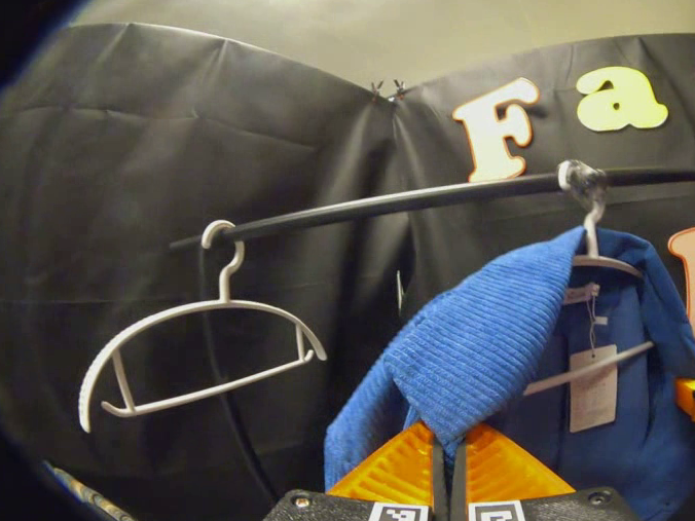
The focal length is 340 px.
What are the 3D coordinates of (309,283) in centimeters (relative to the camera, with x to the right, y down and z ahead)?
(-8.3, 5.4, 70.7)

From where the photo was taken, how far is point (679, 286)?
1.225 feet

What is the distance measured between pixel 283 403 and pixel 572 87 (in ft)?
3.494

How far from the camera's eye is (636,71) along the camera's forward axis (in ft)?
1.401

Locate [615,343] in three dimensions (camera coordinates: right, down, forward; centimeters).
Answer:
(21.3, 8.1, 19.5)

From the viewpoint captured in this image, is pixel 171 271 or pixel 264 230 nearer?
pixel 264 230

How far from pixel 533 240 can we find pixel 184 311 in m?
0.674

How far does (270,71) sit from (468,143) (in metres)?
0.579

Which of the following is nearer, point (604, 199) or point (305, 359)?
point (604, 199)

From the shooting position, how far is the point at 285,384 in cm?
63.2

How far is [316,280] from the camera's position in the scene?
0.717 metres

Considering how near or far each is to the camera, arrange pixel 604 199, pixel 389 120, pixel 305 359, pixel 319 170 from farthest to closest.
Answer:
pixel 389 120
pixel 319 170
pixel 305 359
pixel 604 199

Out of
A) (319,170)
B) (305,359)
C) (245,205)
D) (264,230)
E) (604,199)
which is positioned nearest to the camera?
(604,199)

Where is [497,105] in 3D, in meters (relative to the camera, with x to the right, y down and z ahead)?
(0.360, -0.473, 0.710)

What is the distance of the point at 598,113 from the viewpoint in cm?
51.3

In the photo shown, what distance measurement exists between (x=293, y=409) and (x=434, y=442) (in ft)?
2.012

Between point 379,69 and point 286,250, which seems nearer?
point 286,250

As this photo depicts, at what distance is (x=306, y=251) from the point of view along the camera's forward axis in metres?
0.717

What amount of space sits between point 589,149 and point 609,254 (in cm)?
53.5

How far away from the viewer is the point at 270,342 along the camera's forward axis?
0.633 meters

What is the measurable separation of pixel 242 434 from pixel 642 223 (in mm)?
757

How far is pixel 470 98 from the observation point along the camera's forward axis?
2.607ft

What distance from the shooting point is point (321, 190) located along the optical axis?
0.771 metres
